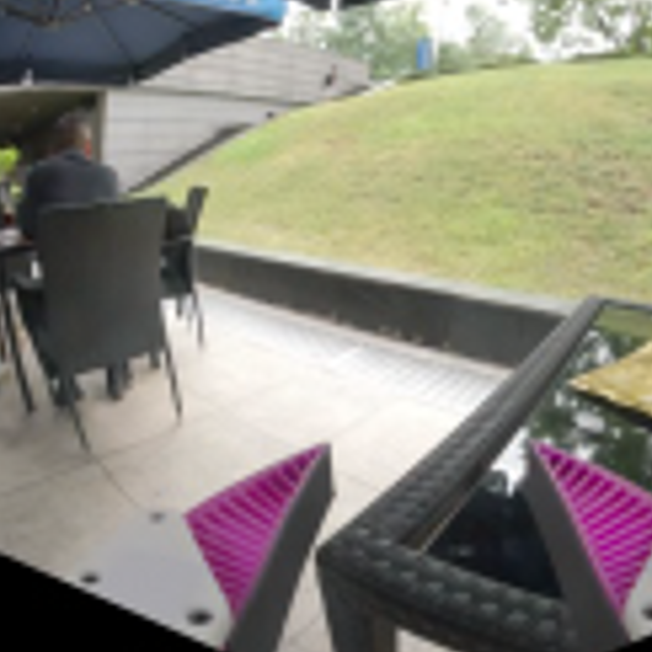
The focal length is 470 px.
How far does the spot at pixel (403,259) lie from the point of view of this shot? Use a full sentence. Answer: Looking through the camera, the spot at pixel (403,259) is about 345.0 cm away.
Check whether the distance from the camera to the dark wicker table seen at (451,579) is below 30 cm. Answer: Yes
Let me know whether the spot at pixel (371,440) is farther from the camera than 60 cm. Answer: Yes
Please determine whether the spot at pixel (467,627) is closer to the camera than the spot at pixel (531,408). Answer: Yes
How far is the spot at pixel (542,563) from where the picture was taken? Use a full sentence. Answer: The scene depth at the spot at pixel (542,563) is 24.3 cm.
